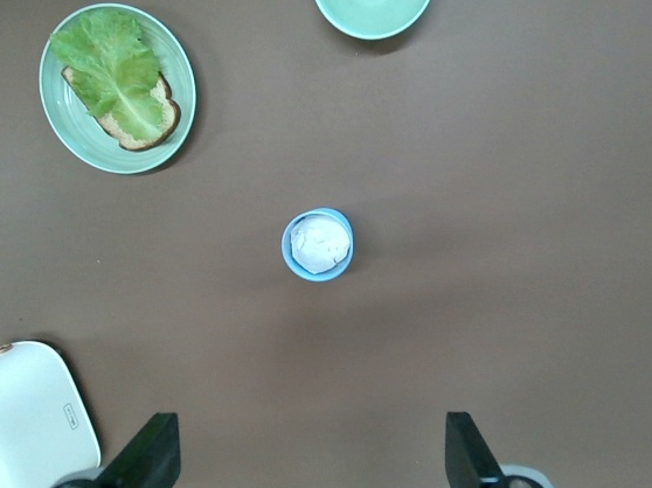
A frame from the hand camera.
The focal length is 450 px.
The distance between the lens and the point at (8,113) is 613 millimeters.
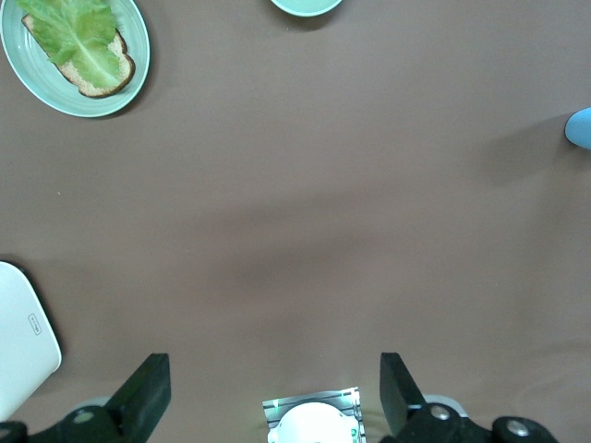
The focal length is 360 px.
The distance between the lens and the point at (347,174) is 589 millimeters.
